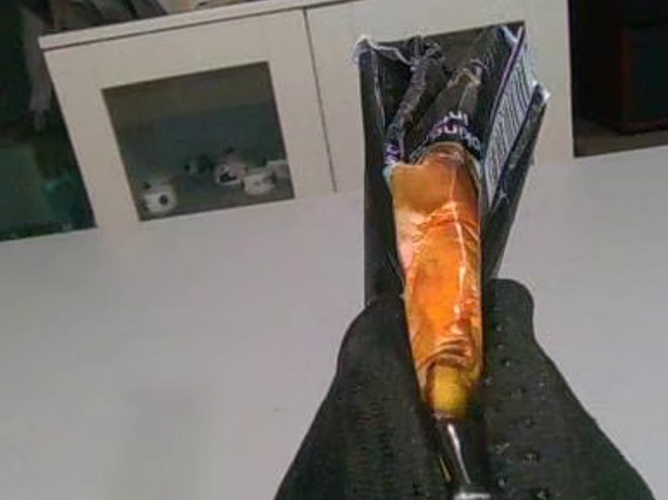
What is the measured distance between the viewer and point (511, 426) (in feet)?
0.218

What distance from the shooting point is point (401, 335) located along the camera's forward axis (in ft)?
0.273

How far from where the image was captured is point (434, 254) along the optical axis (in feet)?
0.283

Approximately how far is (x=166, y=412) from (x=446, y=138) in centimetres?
27.0

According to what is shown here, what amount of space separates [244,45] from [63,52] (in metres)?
0.239

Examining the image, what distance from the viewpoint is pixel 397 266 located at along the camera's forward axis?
0.091 metres

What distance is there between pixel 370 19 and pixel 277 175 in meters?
0.260

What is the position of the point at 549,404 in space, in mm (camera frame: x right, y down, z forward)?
(22, 16, 70)

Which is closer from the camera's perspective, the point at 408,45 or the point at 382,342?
the point at 382,342

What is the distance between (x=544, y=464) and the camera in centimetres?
6.3

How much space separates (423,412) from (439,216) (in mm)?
30

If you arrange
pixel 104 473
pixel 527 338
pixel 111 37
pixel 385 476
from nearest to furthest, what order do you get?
pixel 385 476
pixel 527 338
pixel 104 473
pixel 111 37

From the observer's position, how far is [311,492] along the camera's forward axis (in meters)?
0.066

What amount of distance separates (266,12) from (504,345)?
940 mm

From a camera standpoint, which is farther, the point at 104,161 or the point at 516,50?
the point at 104,161

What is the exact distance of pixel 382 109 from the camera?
11.3 cm

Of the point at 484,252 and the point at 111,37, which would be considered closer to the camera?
the point at 484,252

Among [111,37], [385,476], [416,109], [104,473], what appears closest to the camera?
[385,476]

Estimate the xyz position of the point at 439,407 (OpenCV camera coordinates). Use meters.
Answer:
(0.011, 0.016, 0.071)

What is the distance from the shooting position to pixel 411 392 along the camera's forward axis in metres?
0.073

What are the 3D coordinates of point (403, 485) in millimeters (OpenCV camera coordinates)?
(6, 21, 62)

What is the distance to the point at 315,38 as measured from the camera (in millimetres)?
966
